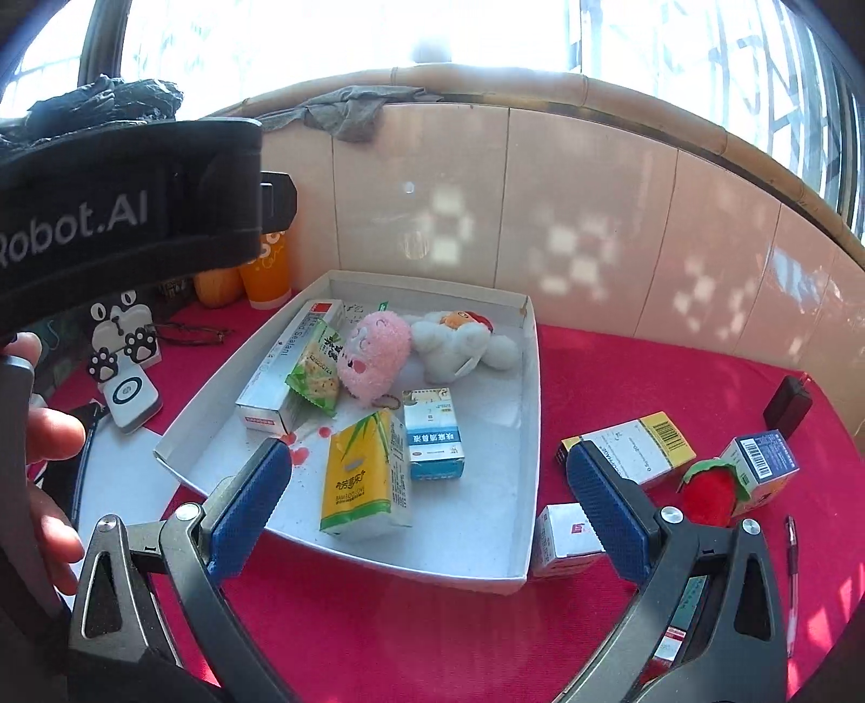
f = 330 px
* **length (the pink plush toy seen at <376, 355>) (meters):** 0.07
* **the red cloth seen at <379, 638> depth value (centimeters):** 13
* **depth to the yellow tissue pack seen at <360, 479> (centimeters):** 17
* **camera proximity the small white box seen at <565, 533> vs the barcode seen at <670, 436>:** small white box
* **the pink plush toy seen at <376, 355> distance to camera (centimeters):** 25
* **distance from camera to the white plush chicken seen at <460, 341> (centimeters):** 26
